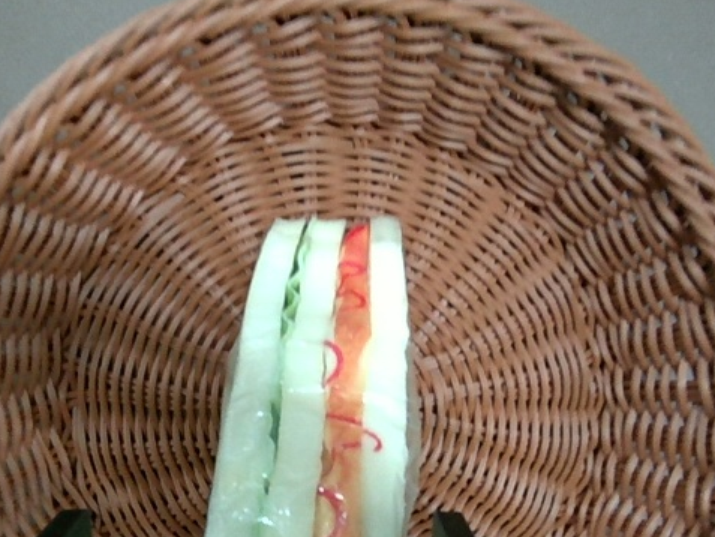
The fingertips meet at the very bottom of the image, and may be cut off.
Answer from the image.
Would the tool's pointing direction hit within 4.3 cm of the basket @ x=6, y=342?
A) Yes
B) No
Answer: B
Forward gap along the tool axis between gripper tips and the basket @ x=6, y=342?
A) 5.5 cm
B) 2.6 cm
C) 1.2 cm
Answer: A
